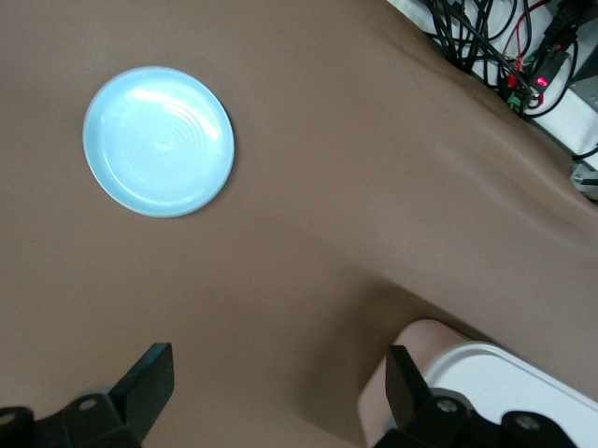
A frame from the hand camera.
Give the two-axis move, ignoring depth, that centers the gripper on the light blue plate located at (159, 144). 0.176 metres to the left, 0.144 metres up
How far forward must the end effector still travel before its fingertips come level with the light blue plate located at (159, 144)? 0.319 metres
